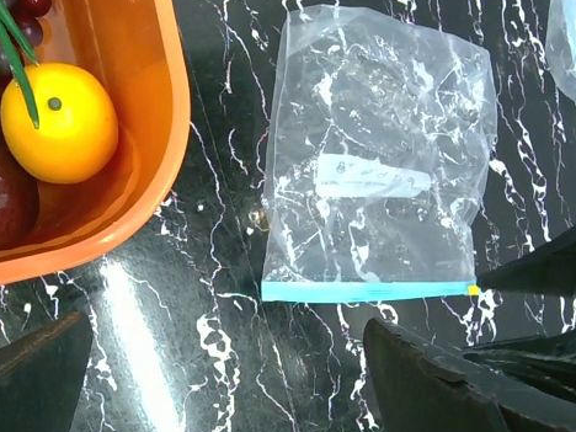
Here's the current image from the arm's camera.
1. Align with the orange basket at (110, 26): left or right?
left
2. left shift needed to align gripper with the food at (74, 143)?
yes
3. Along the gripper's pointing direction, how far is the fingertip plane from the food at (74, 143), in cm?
13.0 cm
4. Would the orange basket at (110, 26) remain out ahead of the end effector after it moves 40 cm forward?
no
